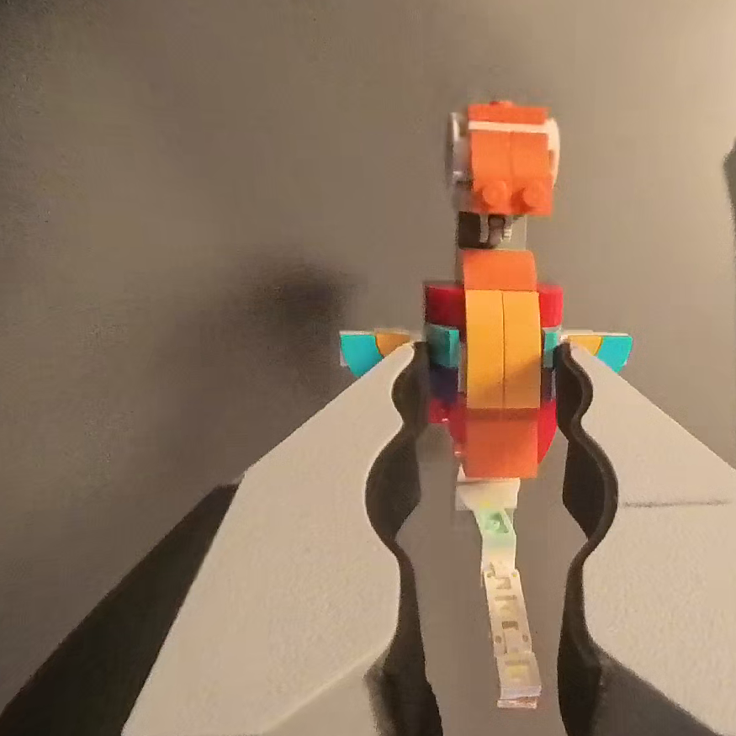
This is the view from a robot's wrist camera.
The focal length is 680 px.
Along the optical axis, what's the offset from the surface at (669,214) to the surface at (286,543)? Around -0.107 m.
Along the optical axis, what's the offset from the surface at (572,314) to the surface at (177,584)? Around -0.114 m.
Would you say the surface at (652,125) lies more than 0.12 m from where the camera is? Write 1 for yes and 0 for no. 1
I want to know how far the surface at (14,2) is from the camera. Around 0.209 m.
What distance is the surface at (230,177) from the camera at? Around 0.206 m.
